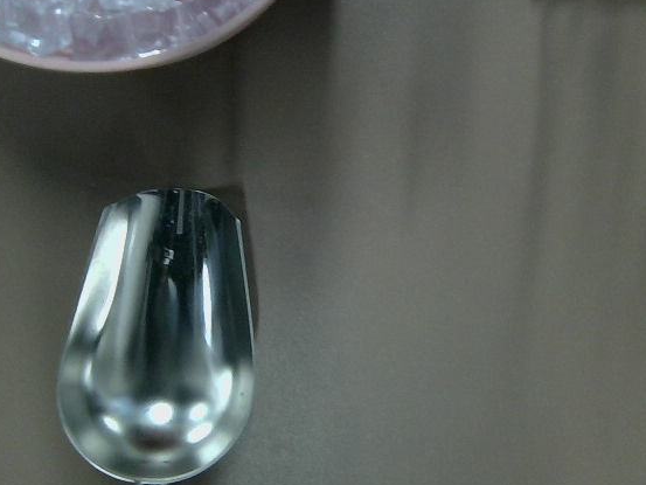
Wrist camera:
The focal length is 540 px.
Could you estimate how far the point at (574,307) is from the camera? 12.7 inches or so.
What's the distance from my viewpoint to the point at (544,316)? Roughly 12.7 inches from the viewpoint.
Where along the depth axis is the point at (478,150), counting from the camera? About 12.1 inches.
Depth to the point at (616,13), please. About 12.0 inches from the camera.
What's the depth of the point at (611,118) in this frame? Approximately 12.3 inches.
